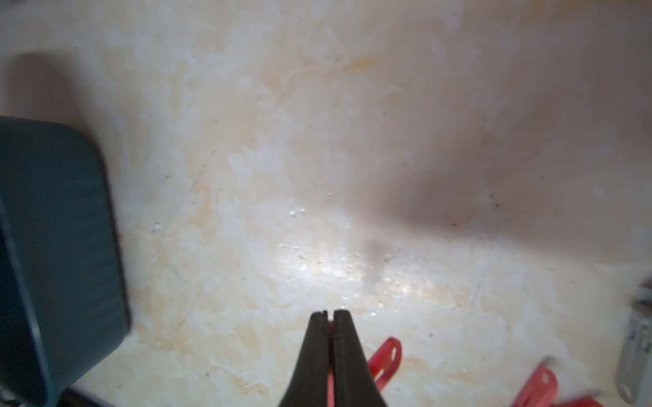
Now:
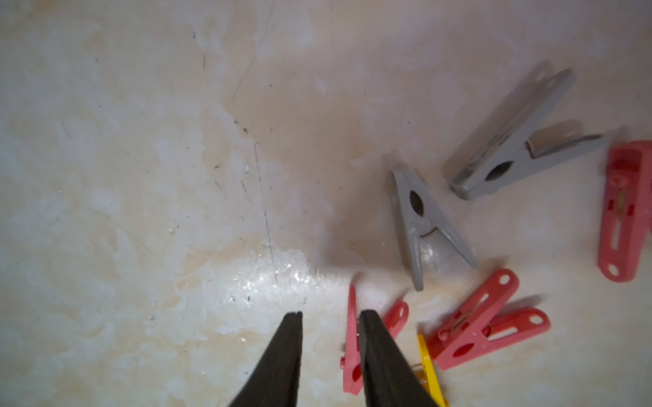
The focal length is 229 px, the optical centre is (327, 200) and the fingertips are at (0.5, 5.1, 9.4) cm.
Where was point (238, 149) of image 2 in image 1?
[482, 217]
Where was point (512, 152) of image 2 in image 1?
out of view
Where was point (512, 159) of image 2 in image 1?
out of view
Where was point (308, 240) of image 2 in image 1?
[515, 312]
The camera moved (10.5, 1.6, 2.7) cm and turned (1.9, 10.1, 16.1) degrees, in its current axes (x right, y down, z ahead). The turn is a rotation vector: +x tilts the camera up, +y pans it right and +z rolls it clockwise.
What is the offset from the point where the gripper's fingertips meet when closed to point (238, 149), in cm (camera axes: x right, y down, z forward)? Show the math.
In image 1: (482, 217)
Lens distortion: small
Without the rotation = (482, 217) rotated by (-1.9, -10.1, -16.1) degrees = (429, 188)
Shift in x = 429 - 238 = 191 px
Pixels from centre = 429 - 327 = 102 px
Depth = (focal length · move right - pixels from centre · move ahead) / shift = (229 · 10.5 - 102 · 2.7) / 191 = (2404.5 - 275.4) / 191 = 2129.1 / 191 = 11.1 cm
Right of the camera ≈ -4.3 cm
Down from the camera ≈ -2.3 cm
Offset = (right, down, depth) - fingertips = (-4.3, -2.3, 11.1) - (0.5, 5.1, 9.4) = (-4.8, -7.4, 1.7) cm
If I closed now, would that point be between the fingertips? no
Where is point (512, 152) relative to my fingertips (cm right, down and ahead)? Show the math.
In image 1: out of view, so can't triangulate
Depth ≈ 9.3 cm
Right of the camera = (x - centre x) · depth / focal length = (512 - 327) · 9.3 / 229 = 7.5 cm
Down from the camera = (y - centre y) · depth / focal length = (152 - 200) · 9.3 / 229 = -1.9 cm
Offset = (right, down, depth) - fingertips = (7.5, -1.9, 9.3) - (0.5, 5.1, 9.4) = (7.0, -7.0, -0.1) cm
If I closed now, would that point be between the fingertips? no
